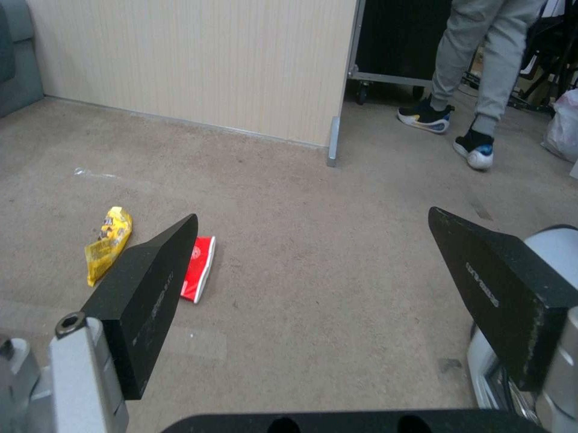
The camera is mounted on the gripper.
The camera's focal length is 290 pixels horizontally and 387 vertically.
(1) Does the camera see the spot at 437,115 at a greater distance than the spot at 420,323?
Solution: Yes.
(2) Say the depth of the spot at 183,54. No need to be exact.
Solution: 112 cm.
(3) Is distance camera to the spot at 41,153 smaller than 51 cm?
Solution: No.
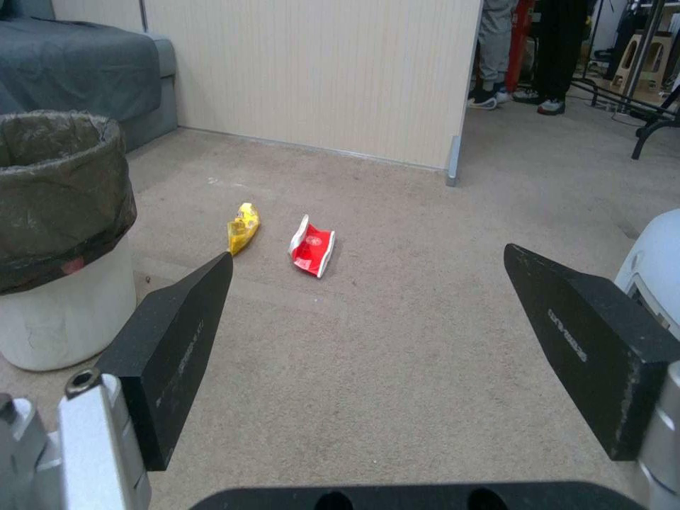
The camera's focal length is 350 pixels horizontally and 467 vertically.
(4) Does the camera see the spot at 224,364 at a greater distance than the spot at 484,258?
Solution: No.
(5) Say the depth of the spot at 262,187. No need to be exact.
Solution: 113 cm.
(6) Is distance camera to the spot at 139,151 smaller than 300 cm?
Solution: Yes.
